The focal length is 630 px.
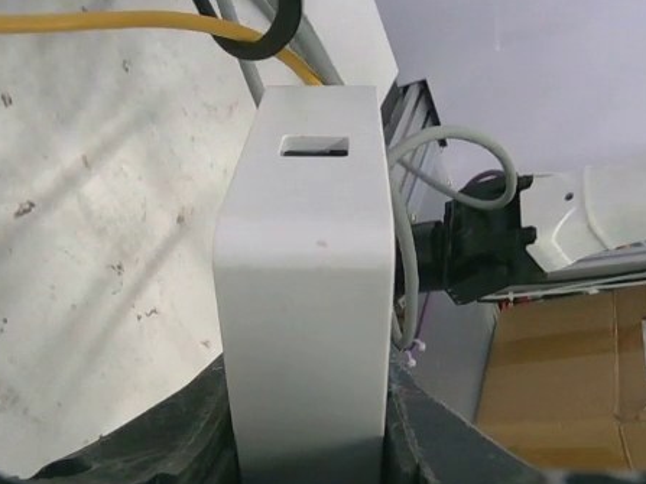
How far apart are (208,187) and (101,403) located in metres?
0.14

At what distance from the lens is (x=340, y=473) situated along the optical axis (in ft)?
0.31

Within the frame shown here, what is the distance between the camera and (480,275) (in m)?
0.48

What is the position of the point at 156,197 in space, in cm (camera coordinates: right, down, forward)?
(-8.6, -2.3, 33.0)

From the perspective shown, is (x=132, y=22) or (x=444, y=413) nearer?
(x=444, y=413)

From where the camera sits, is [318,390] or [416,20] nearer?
[318,390]

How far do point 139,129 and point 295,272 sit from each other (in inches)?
10.84

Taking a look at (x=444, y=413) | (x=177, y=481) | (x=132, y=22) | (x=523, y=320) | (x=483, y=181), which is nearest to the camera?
(x=177, y=481)

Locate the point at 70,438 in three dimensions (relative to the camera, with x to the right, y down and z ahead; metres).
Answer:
(-0.106, 0.082, 0.259)

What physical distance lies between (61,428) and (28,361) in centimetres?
3.2

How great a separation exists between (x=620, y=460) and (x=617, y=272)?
0.25 meters

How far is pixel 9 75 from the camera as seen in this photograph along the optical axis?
263mm

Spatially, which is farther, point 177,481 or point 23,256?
point 23,256

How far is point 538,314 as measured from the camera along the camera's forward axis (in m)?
0.93

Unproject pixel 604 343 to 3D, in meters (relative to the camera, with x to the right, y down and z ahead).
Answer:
(0.374, 0.134, 0.810)

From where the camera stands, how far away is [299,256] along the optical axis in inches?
2.94

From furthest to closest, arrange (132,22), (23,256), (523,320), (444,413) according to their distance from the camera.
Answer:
(523,320)
(132,22)
(23,256)
(444,413)

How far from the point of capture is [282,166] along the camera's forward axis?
0.09 m

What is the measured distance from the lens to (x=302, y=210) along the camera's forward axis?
0.08 metres

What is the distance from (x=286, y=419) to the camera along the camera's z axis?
0.292 feet

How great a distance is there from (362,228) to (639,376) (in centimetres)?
77.6

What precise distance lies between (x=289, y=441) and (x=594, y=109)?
2.424ft

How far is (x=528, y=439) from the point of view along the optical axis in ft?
2.49
